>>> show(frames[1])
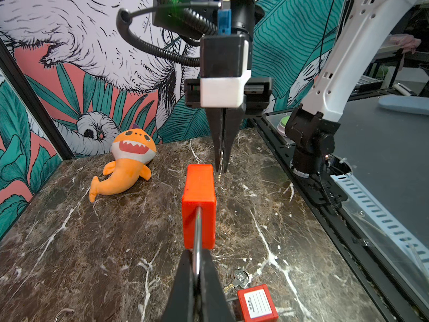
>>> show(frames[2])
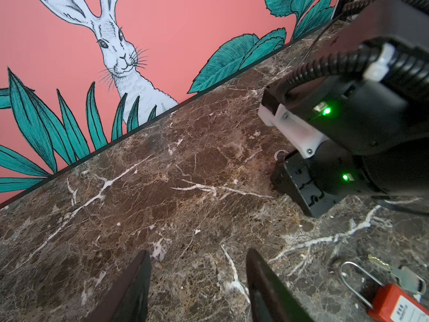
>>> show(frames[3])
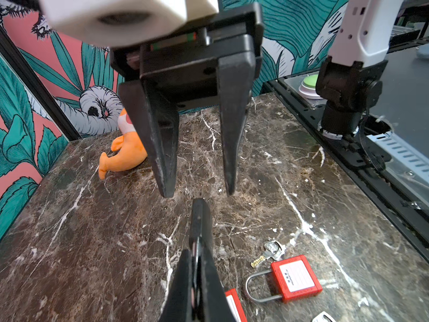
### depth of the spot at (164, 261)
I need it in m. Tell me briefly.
I'd say 0.284 m.

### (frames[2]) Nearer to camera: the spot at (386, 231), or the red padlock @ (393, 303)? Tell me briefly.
The nearer one is the red padlock @ (393, 303).

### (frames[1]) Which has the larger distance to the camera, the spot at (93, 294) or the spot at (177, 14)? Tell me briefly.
The spot at (93, 294) is the farther one.

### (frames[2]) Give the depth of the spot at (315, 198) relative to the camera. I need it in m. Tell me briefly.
0.214 m or so.

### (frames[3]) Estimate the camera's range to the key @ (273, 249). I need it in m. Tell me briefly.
It's 0.279 m away.

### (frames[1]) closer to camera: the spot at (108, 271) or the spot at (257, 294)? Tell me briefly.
The spot at (257, 294) is closest.

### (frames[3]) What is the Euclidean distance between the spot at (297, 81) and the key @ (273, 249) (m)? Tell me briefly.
About 0.525 m.

